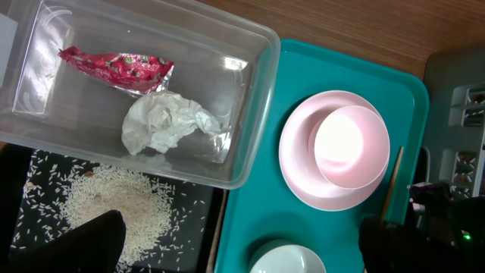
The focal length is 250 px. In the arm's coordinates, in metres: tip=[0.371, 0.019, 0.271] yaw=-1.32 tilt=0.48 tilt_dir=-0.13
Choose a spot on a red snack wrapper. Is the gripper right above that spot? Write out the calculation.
Red snack wrapper: at (137, 73)
Spot straight below the gripper: (208, 156)
Offset right in the image ≈ -0.096 m
Offset up in the image ≈ 0.113 m
Image right, in the arm's axes = (cos(yaw), sin(yaw)) = (cos(-1.32), sin(-1.32)) = (0.248, -0.969)
Image up, in the arm's axes = (-sin(yaw), cos(yaw)) = (0.969, 0.248)
Move = offset right × image right + offset up × image up = -0.096 × (0.248, -0.969) + 0.113 × (0.969, 0.248) = (0.086, 0.121) m
Target = tip + move = (0.371, 0.019) + (0.086, 0.121) = (0.457, 0.140) m
Distance to move = √(0.086² + 0.121²) = 0.148 m
Lined up (within 0.02 m)? 0.148 ≥ 0.02, so no
